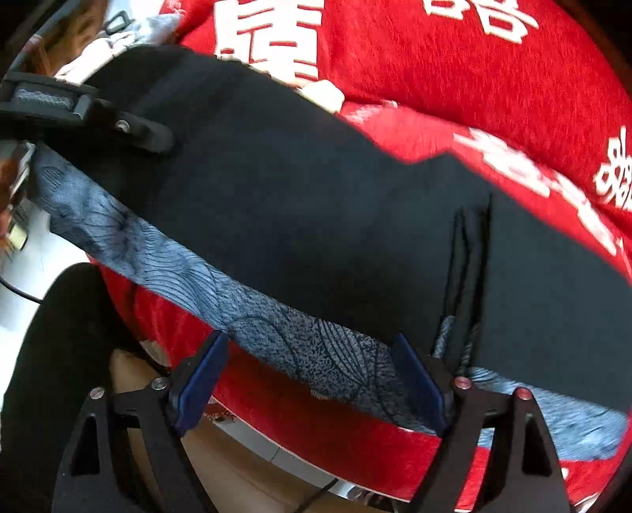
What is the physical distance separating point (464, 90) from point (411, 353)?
454 mm

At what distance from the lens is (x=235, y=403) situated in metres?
0.182

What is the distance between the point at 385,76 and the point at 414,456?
1.784ft

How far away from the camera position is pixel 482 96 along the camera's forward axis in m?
0.258

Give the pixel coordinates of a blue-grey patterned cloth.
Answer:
(276, 315)

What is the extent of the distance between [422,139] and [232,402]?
38.2 cm

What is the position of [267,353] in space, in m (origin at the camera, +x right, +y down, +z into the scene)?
(-0.028, 0.055, 0.148)

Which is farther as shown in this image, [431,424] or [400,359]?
[400,359]

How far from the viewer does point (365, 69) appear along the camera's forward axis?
34.4 cm

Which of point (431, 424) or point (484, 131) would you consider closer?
point (431, 424)

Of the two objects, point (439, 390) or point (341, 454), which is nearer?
point (439, 390)

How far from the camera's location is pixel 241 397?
0.579ft

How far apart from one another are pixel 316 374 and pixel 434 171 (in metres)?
0.181

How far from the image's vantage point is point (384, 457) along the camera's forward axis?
0.410 ft

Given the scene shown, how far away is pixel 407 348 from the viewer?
0.294 ft

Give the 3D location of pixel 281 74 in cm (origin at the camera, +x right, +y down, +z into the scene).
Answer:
(-6.9, -45.2, 42.9)

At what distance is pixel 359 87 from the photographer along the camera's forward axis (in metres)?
0.381

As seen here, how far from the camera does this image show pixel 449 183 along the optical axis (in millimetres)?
167
